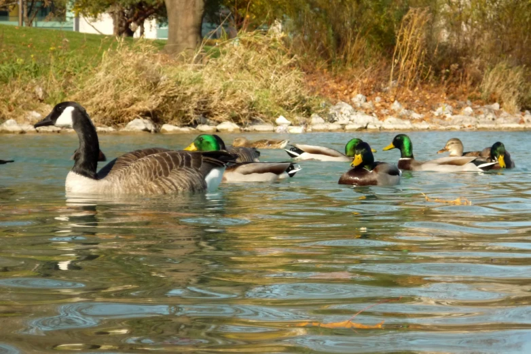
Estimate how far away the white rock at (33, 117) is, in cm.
2018.8
